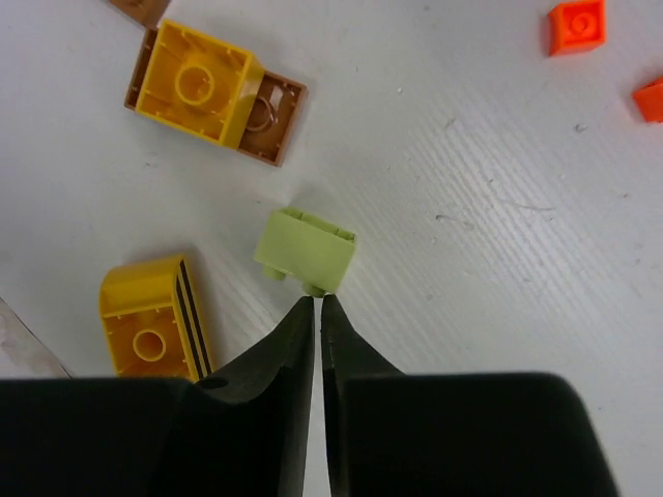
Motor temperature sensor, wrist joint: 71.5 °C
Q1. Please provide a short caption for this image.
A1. Gripper approaching scattered toy bricks

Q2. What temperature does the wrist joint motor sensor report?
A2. 71.5 °C

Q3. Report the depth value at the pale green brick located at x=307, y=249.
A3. approx. 140 millimetres

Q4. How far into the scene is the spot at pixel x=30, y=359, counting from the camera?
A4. approx. 186 millimetres

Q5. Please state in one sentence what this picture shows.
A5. The picture shows a dark two-fingered gripper positioned near a pale green toy brick on a light surface, with yellow, brown and orange-red bricks lying around it.

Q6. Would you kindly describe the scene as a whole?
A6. Several plastic toy bricks are scattered across a pale, slightly marked surface. A light green brick lies near the centre, with yellow and brown pieces to the left and orange-red pieces at the upper right. The dark fingers of a gripper extend into view from the bottom edge.

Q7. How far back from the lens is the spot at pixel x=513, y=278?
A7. approx. 168 millimetres

